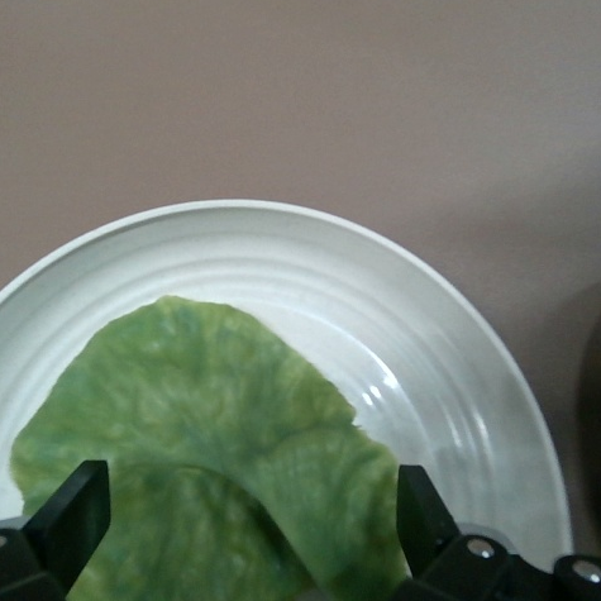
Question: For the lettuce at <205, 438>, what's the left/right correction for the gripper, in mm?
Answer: left by 15 mm

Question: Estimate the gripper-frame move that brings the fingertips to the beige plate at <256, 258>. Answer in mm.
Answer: left by 1 mm, up by 77 mm and forward by 28 mm

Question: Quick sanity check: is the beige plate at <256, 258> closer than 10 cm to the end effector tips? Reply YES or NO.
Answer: YES

